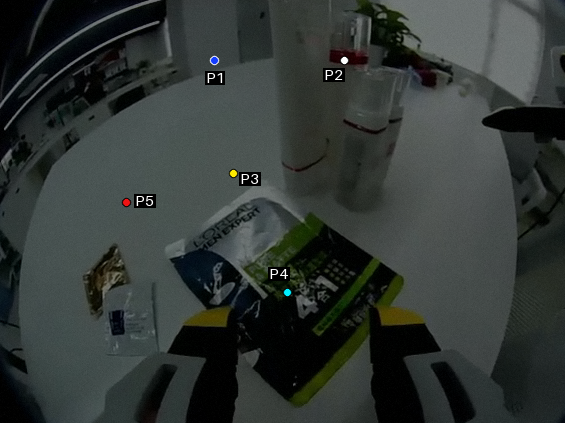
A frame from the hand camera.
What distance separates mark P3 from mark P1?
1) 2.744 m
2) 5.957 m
1
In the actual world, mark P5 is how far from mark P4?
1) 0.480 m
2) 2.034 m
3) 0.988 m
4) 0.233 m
4
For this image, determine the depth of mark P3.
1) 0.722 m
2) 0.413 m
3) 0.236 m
3
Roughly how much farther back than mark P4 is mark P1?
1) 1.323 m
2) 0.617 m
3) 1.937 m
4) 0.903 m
3
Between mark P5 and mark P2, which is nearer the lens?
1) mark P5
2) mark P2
2
